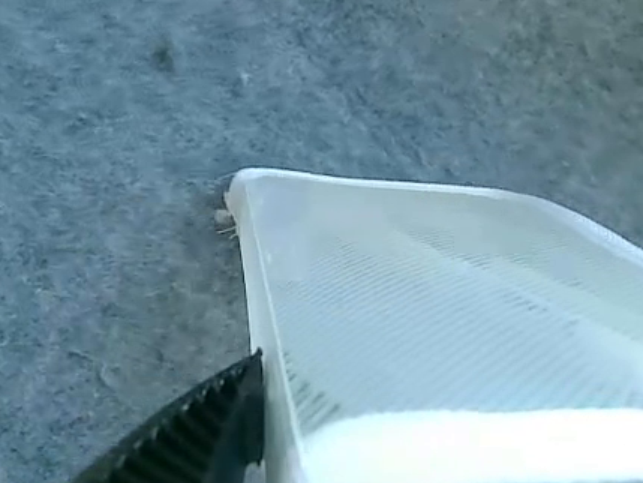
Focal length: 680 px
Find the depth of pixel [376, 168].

Looks like 286 mm.

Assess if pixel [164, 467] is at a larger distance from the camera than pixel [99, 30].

Nope

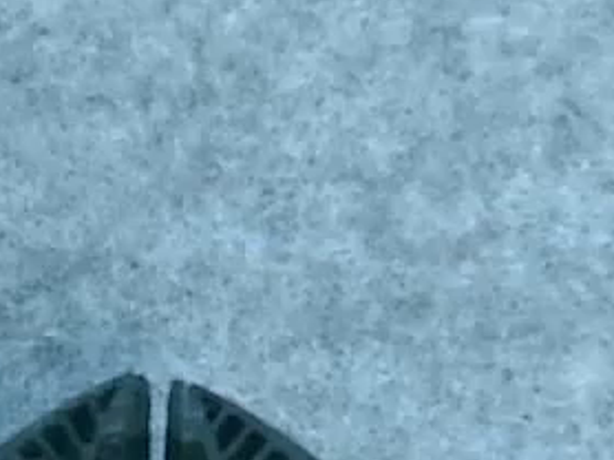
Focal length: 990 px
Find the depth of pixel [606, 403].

Looks like 139 mm.

